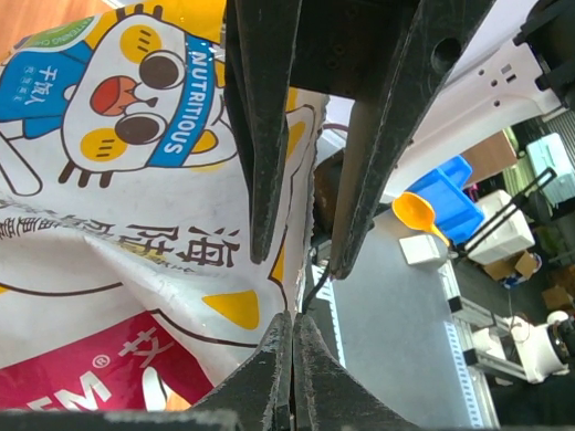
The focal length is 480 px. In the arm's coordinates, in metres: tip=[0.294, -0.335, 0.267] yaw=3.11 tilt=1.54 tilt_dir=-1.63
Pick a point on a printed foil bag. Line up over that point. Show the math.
Printed foil bag: at (59, 287)
Where the gripper would land: (133, 404)
Error right in the image ≈ -0.048 m
Error up in the image ≈ 0.033 m
Image right, in the arm's axes = (cos(yaw), sin(yaw)) = (cos(3.11), sin(3.11)) = (-1.000, 0.032)
Image up, in the arm's axes = (-sin(yaw), cos(yaw)) = (-0.032, -1.000)
Move = error right · image right + error up · image up = -0.048 · (-1.000, 0.032) + 0.033 · (-0.032, -1.000) = (0.047, -0.035) m
New position = tip + move = (0.294, -0.335) + (0.047, -0.035) = (0.341, -0.370) m
Length of the move = √(0.047² + (-0.035)²) = 0.059 m
Lined up already (within 0.02 m)? 0.059 ≥ 0.02, so no
